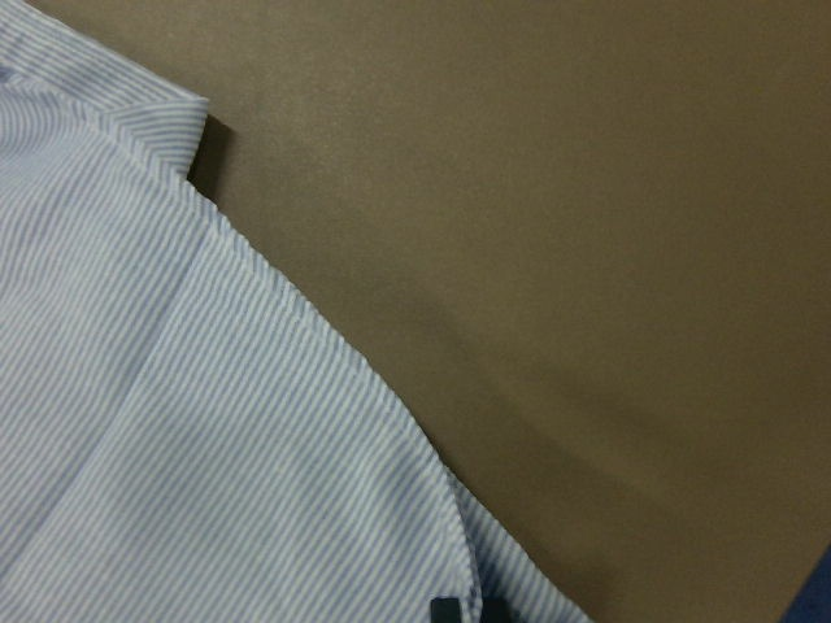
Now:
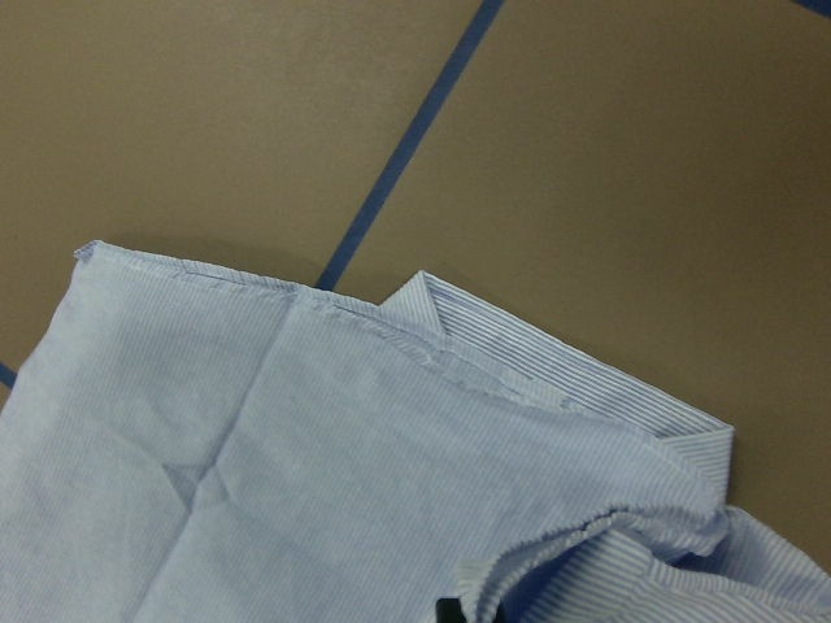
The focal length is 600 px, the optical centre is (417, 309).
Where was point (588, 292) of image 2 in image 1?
out of view
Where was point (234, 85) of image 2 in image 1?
out of view
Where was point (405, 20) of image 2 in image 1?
out of view
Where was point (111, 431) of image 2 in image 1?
out of view
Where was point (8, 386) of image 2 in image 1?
out of view
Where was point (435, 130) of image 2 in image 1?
out of view
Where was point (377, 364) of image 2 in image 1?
out of view
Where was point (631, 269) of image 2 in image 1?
out of view
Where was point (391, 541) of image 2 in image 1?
out of view
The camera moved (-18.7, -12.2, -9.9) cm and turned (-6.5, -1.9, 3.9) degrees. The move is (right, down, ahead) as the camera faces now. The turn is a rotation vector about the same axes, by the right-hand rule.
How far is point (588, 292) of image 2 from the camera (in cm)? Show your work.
Match in image 1: out of view, so can't triangulate
Depth ≈ 29.9 cm
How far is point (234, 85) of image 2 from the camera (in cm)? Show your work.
Match in image 1: out of view, so can't triangulate
Depth ≈ 33.8 cm
